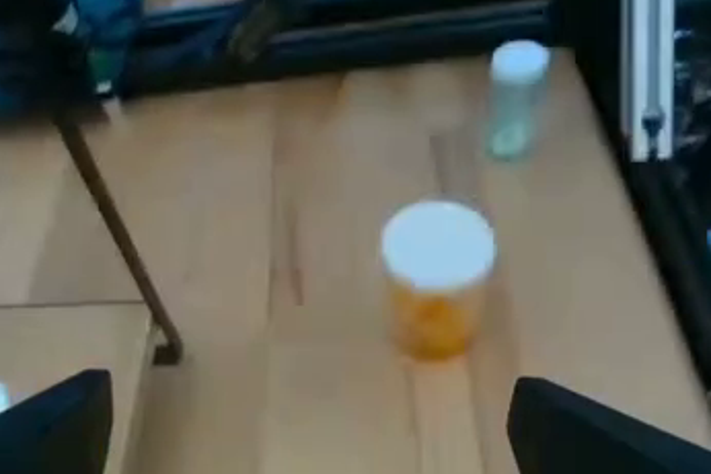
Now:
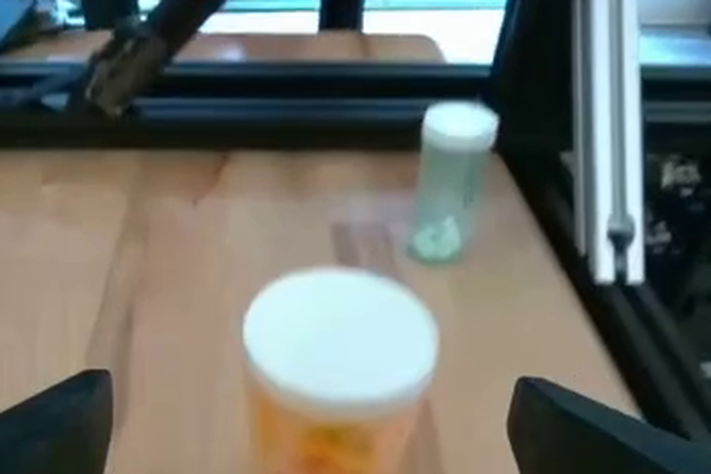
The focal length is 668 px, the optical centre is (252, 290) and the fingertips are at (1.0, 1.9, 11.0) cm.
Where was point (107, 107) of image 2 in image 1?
[245, 54]
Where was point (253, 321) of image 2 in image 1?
[386, 239]
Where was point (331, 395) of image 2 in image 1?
[434, 285]
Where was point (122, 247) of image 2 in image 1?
[275, 165]
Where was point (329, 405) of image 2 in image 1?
[433, 289]
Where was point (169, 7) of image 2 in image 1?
out of view
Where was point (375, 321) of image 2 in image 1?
[457, 237]
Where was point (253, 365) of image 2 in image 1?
[386, 266]
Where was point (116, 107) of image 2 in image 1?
[252, 53]
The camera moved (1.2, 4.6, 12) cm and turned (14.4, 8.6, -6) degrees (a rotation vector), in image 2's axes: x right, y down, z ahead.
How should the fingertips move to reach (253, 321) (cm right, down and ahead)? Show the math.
In image 1: (386, 239)
Lens distortion: small
Corrected for the turn = (386, 239) rotated by (-14.4, -8.6, 6) degrees = (281, 417)
Disparity in y = 417 - 321 = 96 px
Pixels from centre = 417 - 290 = 127 px
Depth = (focal length × move down - pixels from centre × move ahead) / disparity = (668 × 4.6 - 127 × 12) / 96 = (3072.8 - 1524) / 96 = 1548.8 / 96 = 16.1 cm
Right of the camera = (x - centre x) × depth / focal length = (253 - 252) × 16.1 / 668 = 0.0 cm
Down from the camera = (y - centre y) × depth / focal length = (321 - 290) × 16.1 / 668 = 0.7 cm
From the fingertips = (right, down, depth) - fingertips = (0.0, 0.7, 16.1) - (1.0, 1.9, 11.0) = (-1.0, -1.2, 5.1) cm
Would closing now pinch that exact spot? no
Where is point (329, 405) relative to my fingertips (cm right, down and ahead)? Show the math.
In image 1: (433, 289)
Lens distortion: small
Corrected for the turn = (433, 289) rotated by (-14.4, -8.6, 6) degrees = (323, 472)
Disparity in y = 472 - 405 = 67 px
Pixels from centre = 472 - 290 = 182 px
Depth = (focal length × move down - pixels from centre × move ahead) / disparity = (668 × 4.6 - 182 × 12) / 67 = (3072.8 - 2184) / 67 = 888.8 / 67 = 13.3 cm
Right of the camera = (x - centre x) × depth / focal length = (329 - 252) × 13.3 / 668 = 1.5 cm
Down from the camera = (y - centre y) × depth / focal length = (405 - 290) × 13.3 / 668 = 2.3 cm
From the fingertips = (right, down, depth) - fingertips = (1.5, 2.3, 13.3) - (1.0, 1.9, 11.0) = (0.5, 0.4, 2.3) cm
Would closing now pinch that exact spot? no
